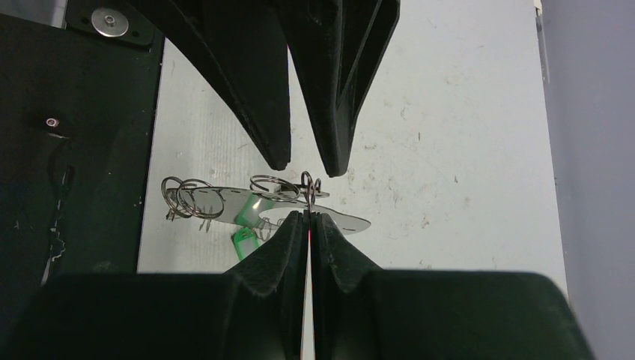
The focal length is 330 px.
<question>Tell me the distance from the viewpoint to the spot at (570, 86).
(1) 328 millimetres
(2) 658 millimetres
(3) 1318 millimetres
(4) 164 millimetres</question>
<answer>2</answer>
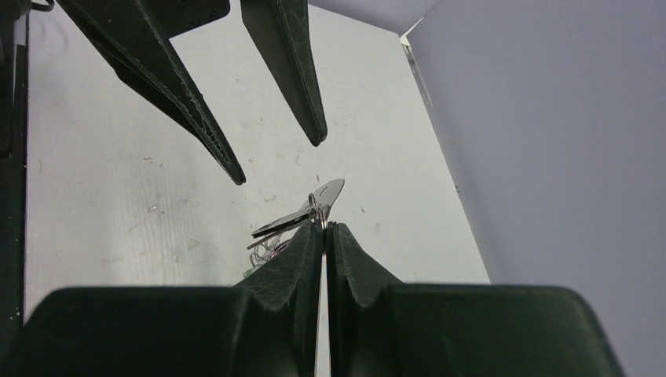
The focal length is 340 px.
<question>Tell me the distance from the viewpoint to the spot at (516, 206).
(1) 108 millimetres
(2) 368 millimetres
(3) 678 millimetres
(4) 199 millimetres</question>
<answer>3</answer>
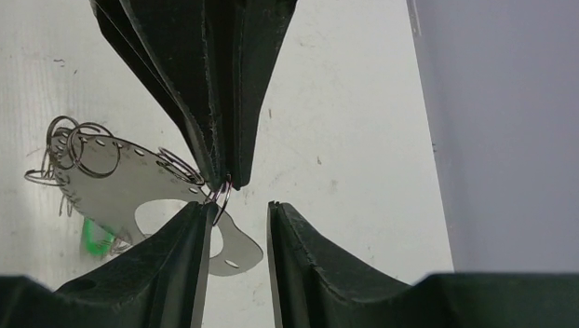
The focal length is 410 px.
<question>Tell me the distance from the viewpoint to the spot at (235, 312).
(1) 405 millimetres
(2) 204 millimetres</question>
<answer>1</answer>
